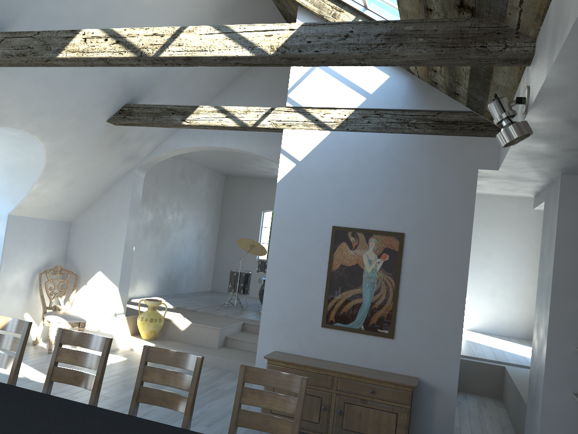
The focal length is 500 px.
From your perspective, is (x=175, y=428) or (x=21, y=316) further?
(x=21, y=316)

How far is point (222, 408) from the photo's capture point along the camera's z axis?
540 centimetres

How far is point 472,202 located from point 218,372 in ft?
13.5

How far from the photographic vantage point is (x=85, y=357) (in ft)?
12.1

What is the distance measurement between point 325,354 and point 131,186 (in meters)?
4.08

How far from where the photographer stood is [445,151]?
4939mm

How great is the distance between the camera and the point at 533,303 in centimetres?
1036

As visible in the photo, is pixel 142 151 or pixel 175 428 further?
pixel 142 151

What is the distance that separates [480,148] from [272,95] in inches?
124

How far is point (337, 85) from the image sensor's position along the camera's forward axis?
5.34 meters

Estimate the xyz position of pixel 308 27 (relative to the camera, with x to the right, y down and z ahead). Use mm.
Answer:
(132, -1276, 3382)

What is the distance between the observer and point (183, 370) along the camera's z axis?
6.76 metres

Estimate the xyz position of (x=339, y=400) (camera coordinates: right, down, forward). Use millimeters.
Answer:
(473, 1722, 4692)

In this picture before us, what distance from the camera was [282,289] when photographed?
532 cm

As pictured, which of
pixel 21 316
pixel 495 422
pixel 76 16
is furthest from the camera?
pixel 21 316

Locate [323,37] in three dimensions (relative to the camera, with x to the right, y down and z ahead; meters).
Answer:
(0.23, -1.20, 3.34)

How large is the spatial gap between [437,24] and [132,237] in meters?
5.79

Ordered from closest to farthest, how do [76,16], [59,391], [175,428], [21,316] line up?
[175,428]
[76,16]
[59,391]
[21,316]

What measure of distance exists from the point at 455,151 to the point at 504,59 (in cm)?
190

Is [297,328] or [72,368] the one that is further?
[72,368]

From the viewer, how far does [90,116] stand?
598 centimetres

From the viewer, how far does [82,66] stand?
13.6 ft

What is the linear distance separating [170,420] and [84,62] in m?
3.37
